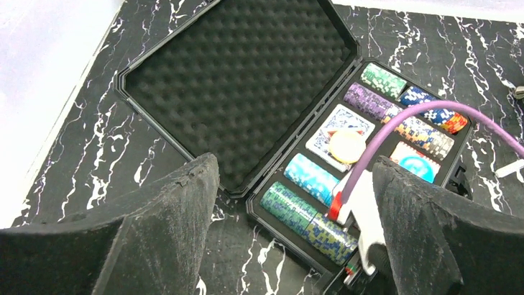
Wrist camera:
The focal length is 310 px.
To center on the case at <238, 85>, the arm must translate left.
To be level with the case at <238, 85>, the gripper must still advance 238 mm.
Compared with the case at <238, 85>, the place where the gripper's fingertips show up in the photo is lower.
